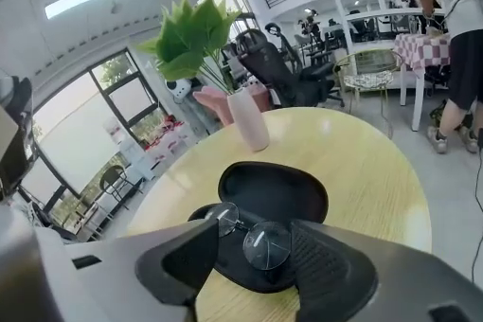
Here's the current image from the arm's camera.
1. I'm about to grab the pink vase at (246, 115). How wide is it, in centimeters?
The pink vase at (246, 115): about 5.1 cm.
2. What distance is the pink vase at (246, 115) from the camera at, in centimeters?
The depth is 25.9 cm.
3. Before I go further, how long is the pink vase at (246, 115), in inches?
Estimated 4.7 in.
